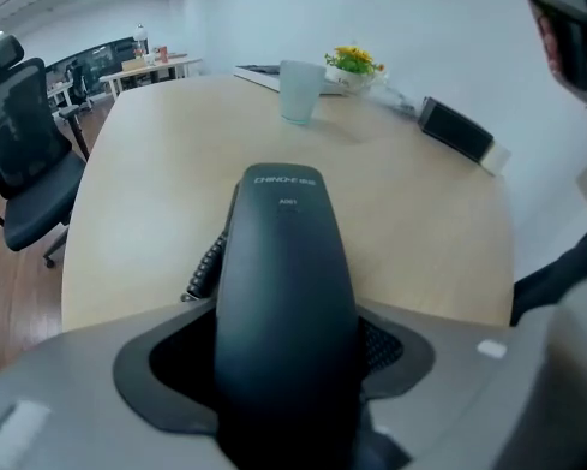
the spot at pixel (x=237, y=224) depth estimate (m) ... 0.104
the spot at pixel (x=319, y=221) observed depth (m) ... 0.109
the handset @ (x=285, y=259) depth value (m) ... 0.097
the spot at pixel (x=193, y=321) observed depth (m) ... 0.078
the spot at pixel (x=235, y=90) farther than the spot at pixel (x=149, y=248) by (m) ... 0.270
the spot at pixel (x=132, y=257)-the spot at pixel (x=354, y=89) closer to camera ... spot at pixel (x=132, y=257)
